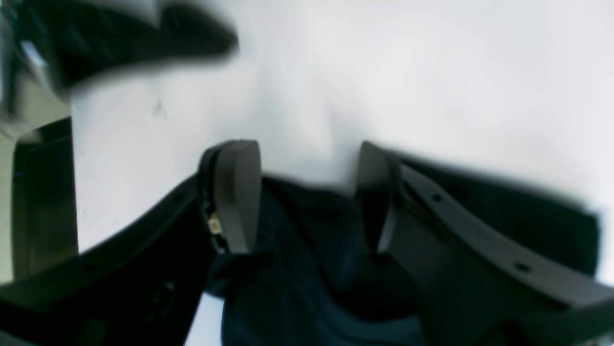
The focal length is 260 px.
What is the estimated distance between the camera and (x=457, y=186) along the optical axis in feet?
0.620

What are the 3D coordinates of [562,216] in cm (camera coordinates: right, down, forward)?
(17.2, 2.9, 17.5)

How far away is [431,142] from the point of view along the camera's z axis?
0.199 meters

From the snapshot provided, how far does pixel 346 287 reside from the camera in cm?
16.2

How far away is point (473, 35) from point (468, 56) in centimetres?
1.9

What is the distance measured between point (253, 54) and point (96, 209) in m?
0.199

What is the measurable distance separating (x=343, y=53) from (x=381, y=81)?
41 millimetres

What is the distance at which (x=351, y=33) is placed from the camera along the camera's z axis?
225mm

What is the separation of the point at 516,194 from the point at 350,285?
0.435ft

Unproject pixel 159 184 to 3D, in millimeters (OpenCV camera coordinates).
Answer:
(-130, 10, 229)

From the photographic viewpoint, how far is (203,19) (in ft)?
0.822

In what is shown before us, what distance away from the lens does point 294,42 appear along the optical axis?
23.3 cm

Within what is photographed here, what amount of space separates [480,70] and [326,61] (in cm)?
12.1

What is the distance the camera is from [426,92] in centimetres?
20.6

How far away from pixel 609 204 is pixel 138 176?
35.9 cm

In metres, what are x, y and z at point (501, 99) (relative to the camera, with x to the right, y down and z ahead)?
(0.145, -0.055, 0.195)

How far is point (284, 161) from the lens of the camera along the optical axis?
0.215 metres

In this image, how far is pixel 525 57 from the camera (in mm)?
197
